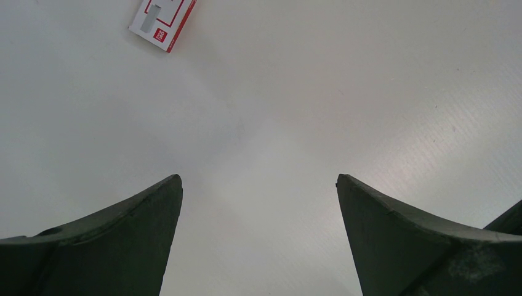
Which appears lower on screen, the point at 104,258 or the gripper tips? In the picture, the point at 104,258 appears lower than the gripper tips.
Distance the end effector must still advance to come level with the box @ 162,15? 163 millimeters along the approach axis.
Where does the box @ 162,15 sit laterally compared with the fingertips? It comes to 88 millimeters to the left.
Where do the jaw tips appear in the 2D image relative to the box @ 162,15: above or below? The jaw tips appear below the box @ 162,15 in the 2D image.
